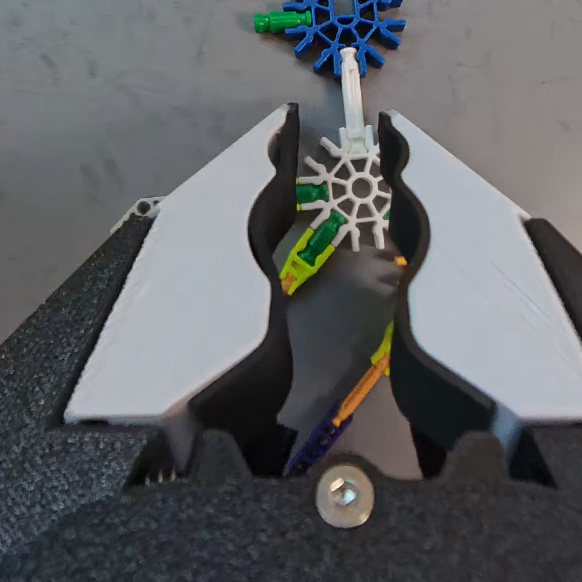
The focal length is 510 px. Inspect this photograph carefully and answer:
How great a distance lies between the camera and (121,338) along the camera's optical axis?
7.9cm

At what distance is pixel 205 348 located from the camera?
7.7cm

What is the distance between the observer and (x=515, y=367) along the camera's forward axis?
2.78 inches

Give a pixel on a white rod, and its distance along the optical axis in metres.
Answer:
(349, 88), 0.141 metres

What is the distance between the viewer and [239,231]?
93mm

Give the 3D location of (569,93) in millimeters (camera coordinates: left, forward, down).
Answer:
(-90, 147, -63)

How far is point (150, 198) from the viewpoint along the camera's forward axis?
154mm

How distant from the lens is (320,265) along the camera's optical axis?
15.9 cm

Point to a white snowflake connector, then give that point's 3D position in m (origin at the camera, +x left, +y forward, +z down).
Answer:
(347, 189), at (-0.017, 0.149, -0.031)

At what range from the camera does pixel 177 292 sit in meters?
0.084

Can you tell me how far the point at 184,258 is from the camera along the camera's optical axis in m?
0.089

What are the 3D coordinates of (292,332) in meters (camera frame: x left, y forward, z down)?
(-0.001, 0.162, 0.010)
